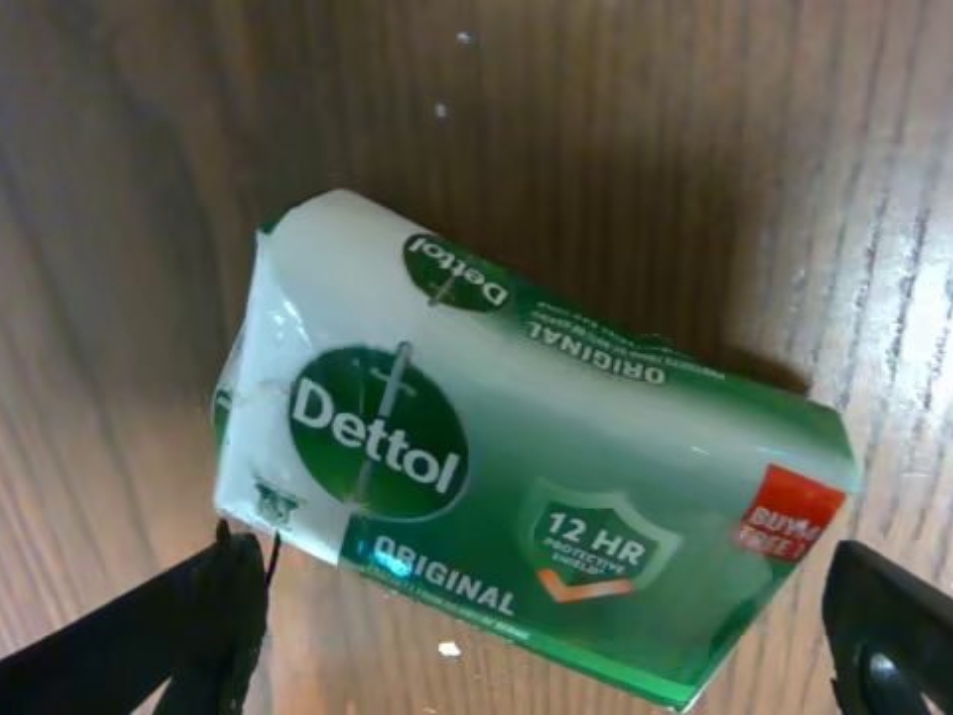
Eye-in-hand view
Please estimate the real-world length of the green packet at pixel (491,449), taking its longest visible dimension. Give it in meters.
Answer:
0.080 meters.
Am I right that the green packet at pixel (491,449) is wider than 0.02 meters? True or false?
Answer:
True.
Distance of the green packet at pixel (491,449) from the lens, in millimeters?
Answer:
84 millimeters.
